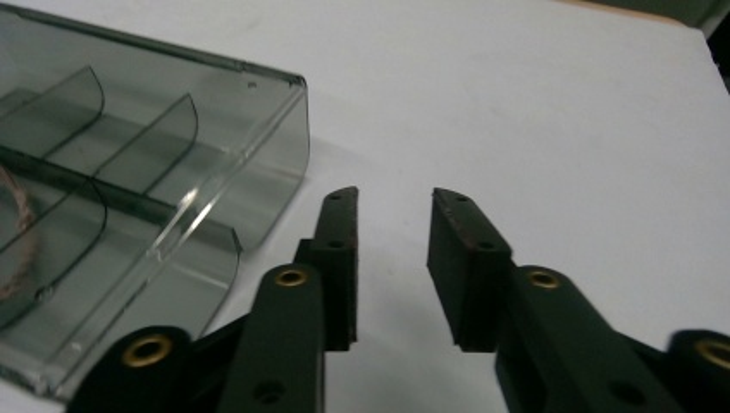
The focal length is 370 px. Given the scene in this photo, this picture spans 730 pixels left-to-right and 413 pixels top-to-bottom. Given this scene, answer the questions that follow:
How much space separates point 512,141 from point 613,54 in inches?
5.85

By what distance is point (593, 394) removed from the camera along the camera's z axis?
46 mm

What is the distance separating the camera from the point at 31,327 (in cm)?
12.4

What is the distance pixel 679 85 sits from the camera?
251mm

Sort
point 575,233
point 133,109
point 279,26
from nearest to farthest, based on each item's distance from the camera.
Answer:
point 575,233 → point 133,109 → point 279,26

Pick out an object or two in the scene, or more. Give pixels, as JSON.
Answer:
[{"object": "box wall", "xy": [259, 162]}]

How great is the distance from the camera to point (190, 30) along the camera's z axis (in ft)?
0.879

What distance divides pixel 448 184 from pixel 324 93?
9.6 cm

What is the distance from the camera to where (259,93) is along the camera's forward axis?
157 mm

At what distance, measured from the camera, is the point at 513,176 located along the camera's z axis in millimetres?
185

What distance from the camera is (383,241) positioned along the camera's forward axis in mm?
156

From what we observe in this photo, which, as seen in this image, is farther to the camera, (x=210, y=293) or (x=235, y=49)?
(x=235, y=49)

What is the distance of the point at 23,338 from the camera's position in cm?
12.2

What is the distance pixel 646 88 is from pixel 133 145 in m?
0.312

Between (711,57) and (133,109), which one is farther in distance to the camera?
(711,57)

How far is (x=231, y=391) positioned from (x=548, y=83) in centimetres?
26.2

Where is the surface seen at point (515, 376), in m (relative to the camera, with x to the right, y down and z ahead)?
(0.027, 0.030, 0.066)

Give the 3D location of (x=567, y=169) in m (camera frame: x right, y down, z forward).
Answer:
(0.104, -0.020, 0.190)
